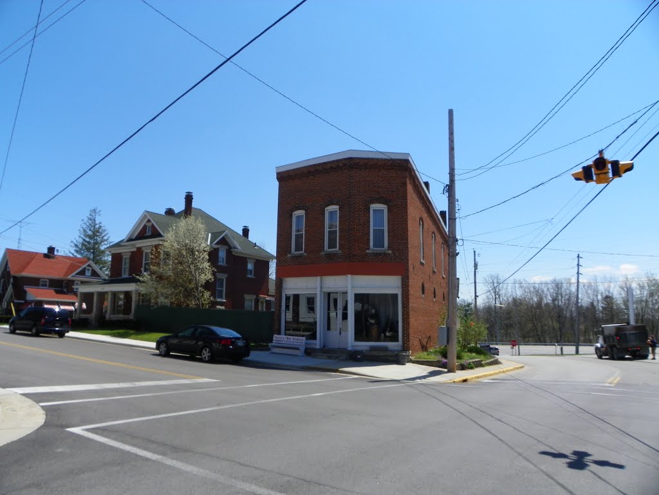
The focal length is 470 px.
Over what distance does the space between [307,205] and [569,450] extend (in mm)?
17866

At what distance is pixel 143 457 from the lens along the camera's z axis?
19.8ft

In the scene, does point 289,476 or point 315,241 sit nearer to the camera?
point 289,476

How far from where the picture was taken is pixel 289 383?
13945 millimetres

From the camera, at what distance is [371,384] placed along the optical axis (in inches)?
583

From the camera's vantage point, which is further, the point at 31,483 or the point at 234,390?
the point at 234,390

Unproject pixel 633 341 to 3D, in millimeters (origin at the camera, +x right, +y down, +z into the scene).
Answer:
(23551, 7277, 36656)

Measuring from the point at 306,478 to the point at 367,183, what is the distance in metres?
17.8

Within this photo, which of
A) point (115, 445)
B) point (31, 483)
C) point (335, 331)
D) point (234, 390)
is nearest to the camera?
point (31, 483)

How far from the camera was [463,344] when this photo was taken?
24359mm

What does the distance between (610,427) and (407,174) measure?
15.4 m

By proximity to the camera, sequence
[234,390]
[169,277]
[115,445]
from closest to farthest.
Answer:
[115,445] → [234,390] → [169,277]

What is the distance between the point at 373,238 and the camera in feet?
72.4

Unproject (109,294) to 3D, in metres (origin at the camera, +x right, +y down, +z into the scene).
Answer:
(-18.78, 4.01, 40.44)

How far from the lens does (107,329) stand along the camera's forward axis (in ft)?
118

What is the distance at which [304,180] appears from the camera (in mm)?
23781

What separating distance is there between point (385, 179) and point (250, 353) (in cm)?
1010

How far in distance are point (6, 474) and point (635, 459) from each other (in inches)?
312

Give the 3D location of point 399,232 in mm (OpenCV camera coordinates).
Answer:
(3245, -711, 21797)

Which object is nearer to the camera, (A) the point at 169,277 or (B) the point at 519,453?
(B) the point at 519,453

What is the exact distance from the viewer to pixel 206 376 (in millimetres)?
14797

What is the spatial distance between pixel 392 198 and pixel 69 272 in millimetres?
50585

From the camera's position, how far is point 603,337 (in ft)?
130
